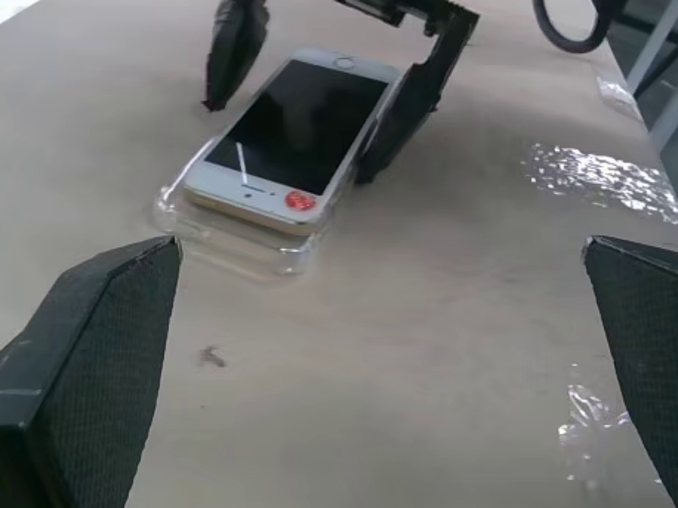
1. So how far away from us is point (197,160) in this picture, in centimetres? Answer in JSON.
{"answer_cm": 22.3}
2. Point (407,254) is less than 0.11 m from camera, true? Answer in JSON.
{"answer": false}
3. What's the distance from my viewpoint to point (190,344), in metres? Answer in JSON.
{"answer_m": 0.173}
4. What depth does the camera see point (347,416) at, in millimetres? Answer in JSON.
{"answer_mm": 163}
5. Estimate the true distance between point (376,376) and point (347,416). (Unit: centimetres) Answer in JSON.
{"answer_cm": 1.7}
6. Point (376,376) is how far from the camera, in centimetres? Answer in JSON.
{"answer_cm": 17.5}
